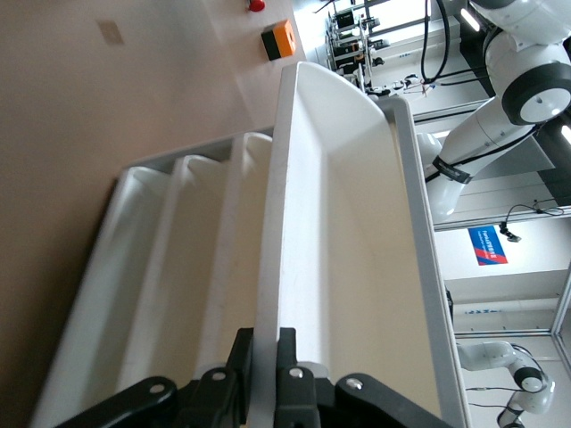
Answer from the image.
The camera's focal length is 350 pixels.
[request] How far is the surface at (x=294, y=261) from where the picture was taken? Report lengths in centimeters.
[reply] 22.2 centimeters
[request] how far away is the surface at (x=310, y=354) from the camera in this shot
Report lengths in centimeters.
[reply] 20.8 centimeters
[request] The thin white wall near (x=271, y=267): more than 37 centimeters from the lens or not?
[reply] nope
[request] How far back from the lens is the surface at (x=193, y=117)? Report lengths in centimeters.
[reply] 51.2 centimeters
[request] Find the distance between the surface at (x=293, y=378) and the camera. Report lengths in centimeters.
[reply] 11.5 centimeters
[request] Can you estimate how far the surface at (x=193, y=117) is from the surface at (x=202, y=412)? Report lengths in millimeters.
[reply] 481 millimeters
